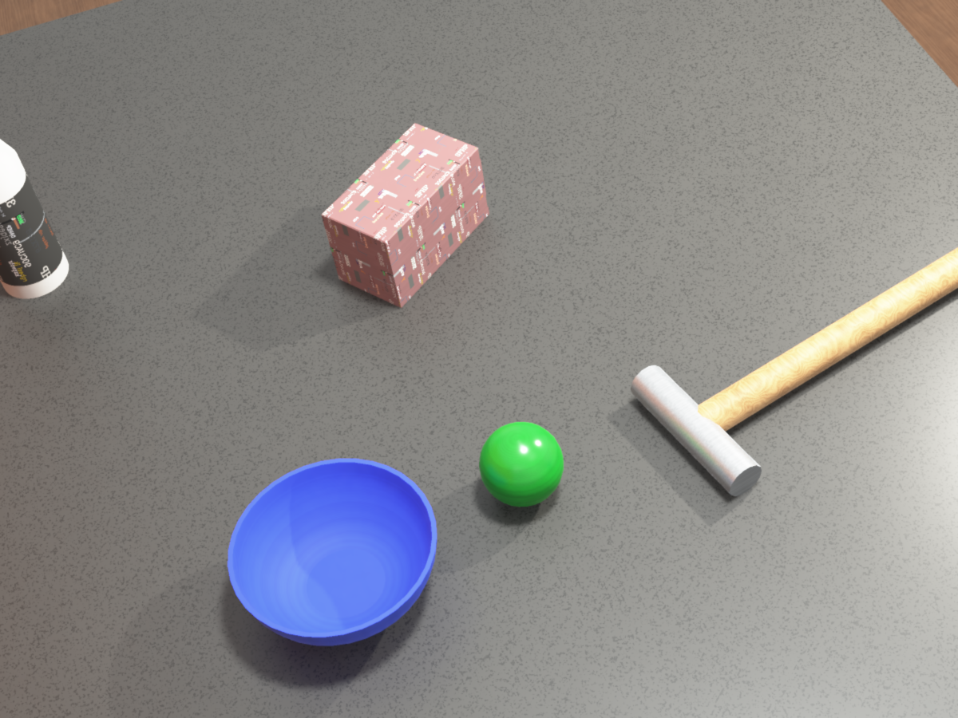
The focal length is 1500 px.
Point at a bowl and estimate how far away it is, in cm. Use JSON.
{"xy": [333, 551], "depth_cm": 100.7}
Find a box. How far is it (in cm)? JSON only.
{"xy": [406, 214], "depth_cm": 111.3}
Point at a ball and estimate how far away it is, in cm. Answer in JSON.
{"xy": [521, 464], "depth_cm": 97.7}
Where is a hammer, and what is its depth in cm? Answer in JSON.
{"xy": [781, 376], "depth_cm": 103.3}
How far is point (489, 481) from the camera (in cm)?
98.9
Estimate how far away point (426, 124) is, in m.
1.29
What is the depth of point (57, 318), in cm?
118.9
